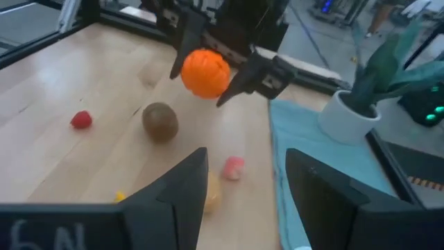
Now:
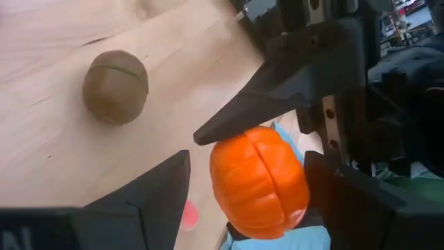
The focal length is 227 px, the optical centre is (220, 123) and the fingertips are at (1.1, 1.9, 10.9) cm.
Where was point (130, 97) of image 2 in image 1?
[169, 118]
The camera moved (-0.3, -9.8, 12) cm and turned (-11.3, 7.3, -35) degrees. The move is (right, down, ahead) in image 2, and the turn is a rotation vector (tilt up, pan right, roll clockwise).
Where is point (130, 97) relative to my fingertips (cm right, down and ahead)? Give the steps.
Match in image 1: (169, 118)
Lens distortion: small
With the camera's turn undone = (169, 118) rotated by (11.3, -7.3, 35) degrees = (164, 34)
Disparity in y = 34 − 97 = -63 px
Pixels from centre = 34 − 123 = -89 px
Depth = (focal length × move down − pixels from centre × move ahead) ÷ disparity = (227 × (-9.8) − (-89) × 12) ÷ (-63) = (-2224.6 − (-1068)) ÷ (-63) = -1156.6 ÷ (-63) = 18.4 cm
Right of the camera = (x − centre x) × depth ÷ focal length = (130 − 220) × 18.4 ÷ 227 = -7.3 cm
Down from the camera = (y − centre y) × depth ÷ focal length = (97 − 123) × 18.4 ÷ 227 = -2.1 cm
Offset = (right, down, depth) − fingertips = (-7.3, -2.1, 18.4) − (1.1, 1.9, 10.9) = (-8.4, -4.0, 7.5) cm
Between the fingers? no
